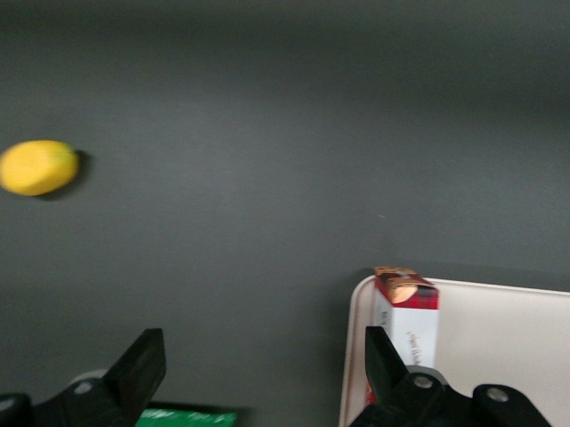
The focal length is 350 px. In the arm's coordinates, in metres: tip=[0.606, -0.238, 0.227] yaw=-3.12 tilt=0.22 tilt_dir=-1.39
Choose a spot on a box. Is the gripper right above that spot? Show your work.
Box: pixel (406, 300)
Going straight down, the gripper lands at: (283, 275)
Offset right in the picture ≈ 0.103 m
Offset up in the picture ≈ -0.008 m
Picture right, in the arm's axes = (cos(yaw), sin(yaw)) = (cos(-3.12), sin(-3.12)) = (-1.000, -0.022)
Picture up, in the arm's axes = (-sin(yaw), cos(yaw)) = (0.022, -1.000)
Move = offset right × picture right + offset up × picture up = 0.103 × (-1.000, -0.022) + (-0.008) × (0.022, -1.000) = (-0.103, 0.006) m
New position = tip + move = (0.606, -0.238) + (-0.103, 0.006) = (0.503, -0.232) m
Length of the move = √((-0.103)² + 0.006²) = 0.103 m
Lined up (within 0.02 m)? 0.103 ≥ 0.02, so no
